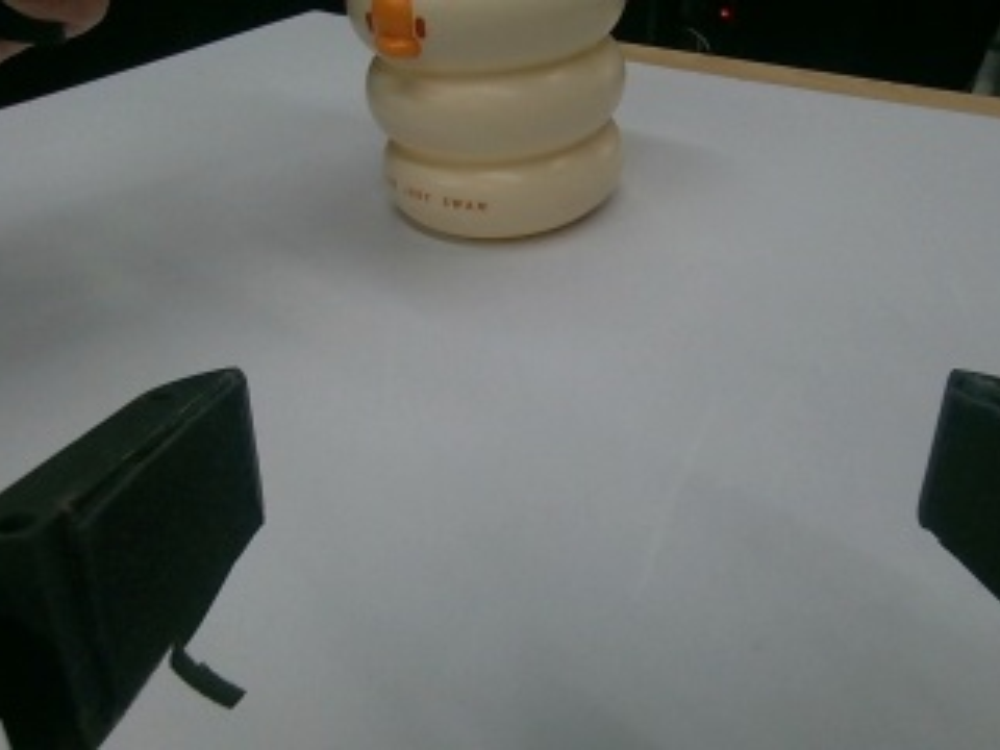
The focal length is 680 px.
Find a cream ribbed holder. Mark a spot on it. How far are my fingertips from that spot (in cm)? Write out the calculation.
Where the fingertips would meet: pixel (586, 414), depth ≈ 11.2 cm
Cream ribbed holder: pixel (498, 120), depth ≈ 23.5 cm
Ahead = object depth − fingertip depth = 23.5 − 11.2 = 12.3 cm
Right of the fingertips ≈ -2.1 cm
Down from the fingertips ≈ -9.4 cm
Distance = √(ahead² + right² + down²) = √(12.3² + (-2.1)² + (-9.4)²) = 15.6 cm
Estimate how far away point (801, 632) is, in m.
0.145
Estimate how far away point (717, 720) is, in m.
0.133
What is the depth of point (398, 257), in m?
0.271
